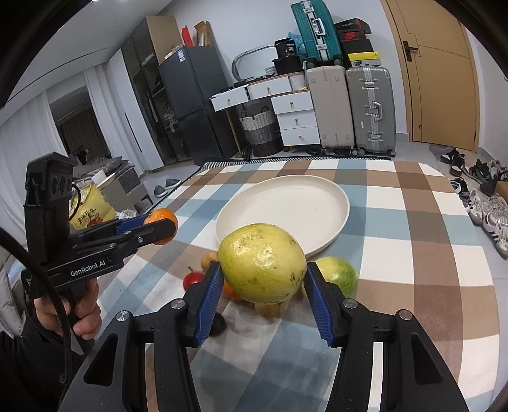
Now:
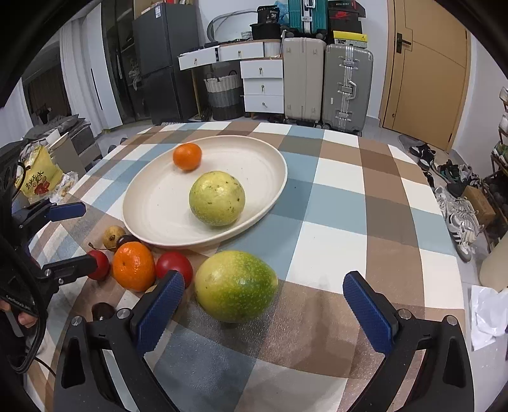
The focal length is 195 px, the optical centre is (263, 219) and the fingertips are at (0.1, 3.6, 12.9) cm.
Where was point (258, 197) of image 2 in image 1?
[330, 222]
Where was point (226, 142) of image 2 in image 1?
[291, 181]
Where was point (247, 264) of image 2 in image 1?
[340, 262]
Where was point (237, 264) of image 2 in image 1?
[334, 263]
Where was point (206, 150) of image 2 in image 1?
[276, 188]
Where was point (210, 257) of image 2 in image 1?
[316, 261]
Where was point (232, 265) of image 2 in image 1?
[331, 263]
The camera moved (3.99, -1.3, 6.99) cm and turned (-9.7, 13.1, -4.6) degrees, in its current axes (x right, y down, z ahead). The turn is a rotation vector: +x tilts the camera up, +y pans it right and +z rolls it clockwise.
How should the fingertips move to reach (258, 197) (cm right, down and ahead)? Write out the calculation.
Same point in image 1: (330, 222)
Lens distortion: too large to triangulate
Depth by eye ≈ 22.8 cm
Right of the camera = (x - centre x) × depth / focal length = (258 - 263) × 22.8 / 195 = -0.6 cm
Down from the camera = (y - centre y) × depth / focal length = (197 - 219) × 22.8 / 195 = -2.6 cm
Offset = (right, down, depth) - fingertips = (-0.6, -2.6, 22.8) - (0.1, 3.6, 12.9) = (-0.7, -6.2, 9.9) cm
Would closing now pinch that exact spot? no
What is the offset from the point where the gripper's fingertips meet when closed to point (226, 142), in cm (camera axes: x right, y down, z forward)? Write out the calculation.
Same point in image 1: (291, 181)
Lens distortion: too large to triangulate
Depth by eye ≈ 29.8 cm
Right of the camera ≈ -6.0 cm
Down from the camera ≈ -12.6 cm
Offset = (right, down, depth) - fingertips = (-6.0, -12.6, 29.8) - (0.1, 3.6, 12.9) = (-6.1, -16.2, 16.9) cm
Would closing now pinch that exact spot? no
